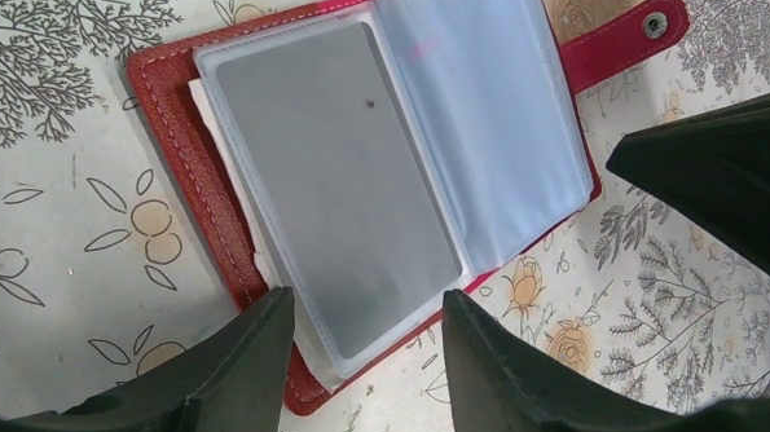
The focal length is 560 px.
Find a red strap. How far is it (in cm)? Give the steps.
Location: (615, 47)
Edges: (613, 20), (636, 64)
Apparent size = sqrt((636 - 613)^2 + (64 - 20)^2) = 50 px
Physical size ≈ 2.0 cm
Distance from the camera = focal length * physical size / apparent size = 560 * 2.0 / 50 = 22.4 cm
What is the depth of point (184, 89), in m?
0.14
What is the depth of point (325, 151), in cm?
15.4
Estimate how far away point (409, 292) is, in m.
0.17
